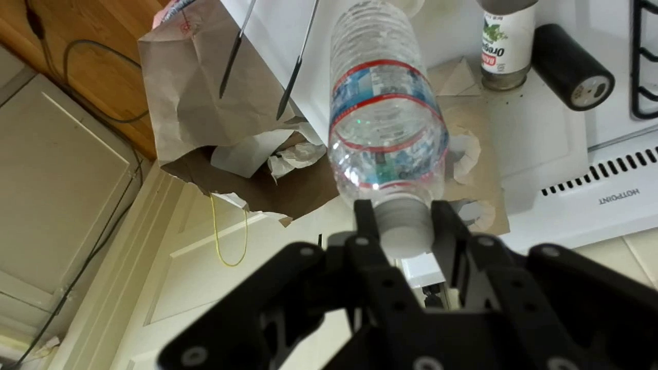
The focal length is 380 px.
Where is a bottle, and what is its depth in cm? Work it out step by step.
Pixel: (387, 127)
Endpoints: (330, 127), (446, 130)
Size in pixels = sqrt((446 - 330)^2 + (130 - 127)^2) = 116 px
Real size: about 6.0 cm
Distance from the camera = focal length * real size / size in pixels = 380 * 6.0 / 116 = 19.7 cm
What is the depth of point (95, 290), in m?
1.279
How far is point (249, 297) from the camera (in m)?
0.098
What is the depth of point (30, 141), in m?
1.353
